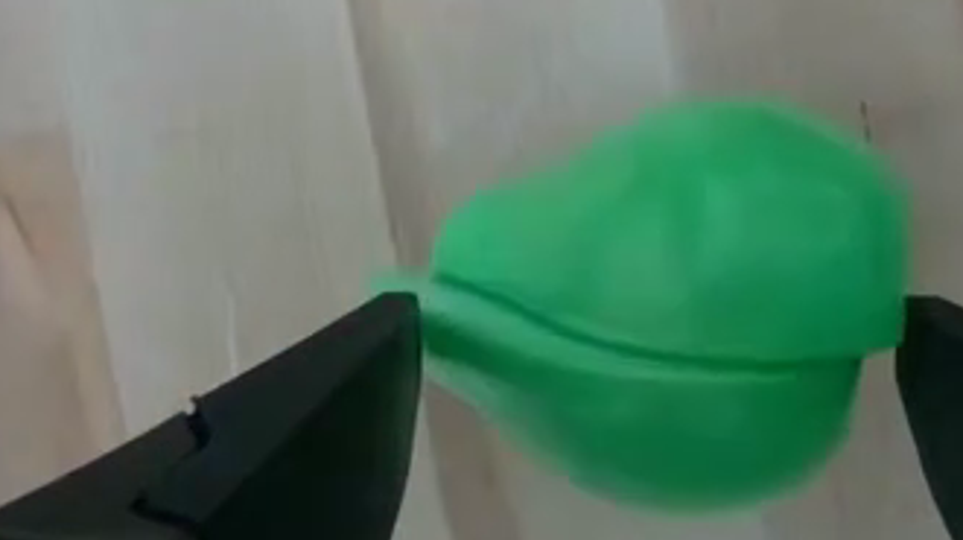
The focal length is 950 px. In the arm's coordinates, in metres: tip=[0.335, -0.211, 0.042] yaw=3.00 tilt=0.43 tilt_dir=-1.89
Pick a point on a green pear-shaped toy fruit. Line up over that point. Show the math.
Green pear-shaped toy fruit: at (672, 305)
Going straight down, the gripper lands at: (664, 335)
Error right in the picture: about 0.001 m
Error up in the picture: about 0.003 m
Picture right, in the arm's axes = (cos(yaw), sin(yaw)) = (cos(3.00), sin(3.00)) = (-0.990, 0.141)
Picture up, in the arm's axes = (-sin(yaw), cos(yaw)) = (-0.141, -0.990)
Move = error right * picture right + error up * picture up = 0.001 * (-0.990, 0.141) + 0.003 * (-0.141, -0.990) = (-0.001, -0.003) m
New position = tip + move = (0.335, -0.211) + (-0.001, -0.003) = (0.334, -0.214) m
Length of the move = sqrt((-0.001)^2 + (-0.003)^2) = 0.003 m
Lined up to begin with (within 0.02 m)? 0.003 < 0.02, so yes
